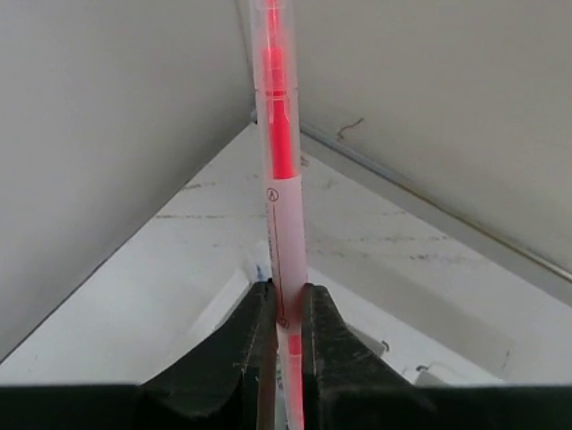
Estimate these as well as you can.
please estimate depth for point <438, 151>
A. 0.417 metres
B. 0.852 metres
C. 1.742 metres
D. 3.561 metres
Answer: A
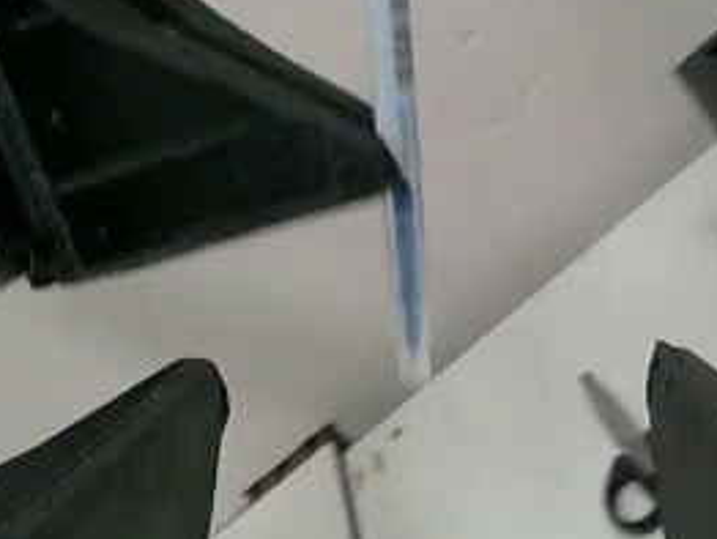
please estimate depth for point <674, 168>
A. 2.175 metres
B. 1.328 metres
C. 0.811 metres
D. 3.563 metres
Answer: C
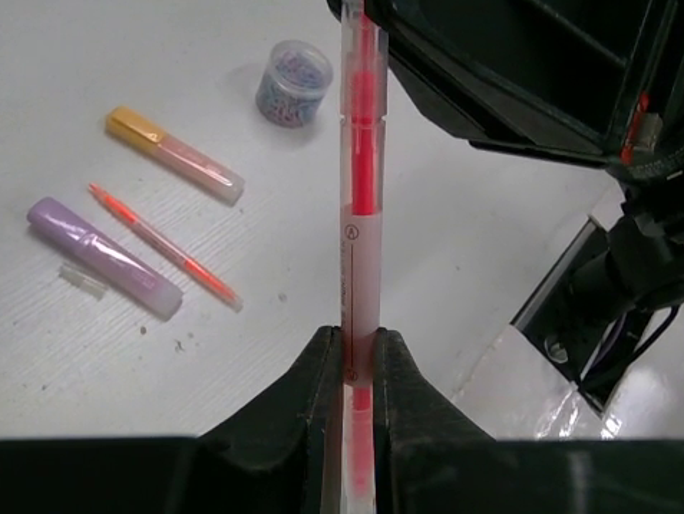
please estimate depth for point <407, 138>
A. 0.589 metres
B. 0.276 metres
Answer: A
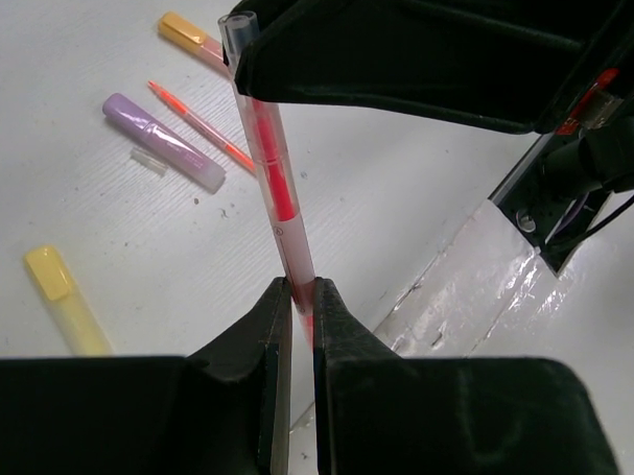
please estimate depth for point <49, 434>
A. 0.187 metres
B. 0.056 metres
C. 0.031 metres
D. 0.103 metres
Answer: C
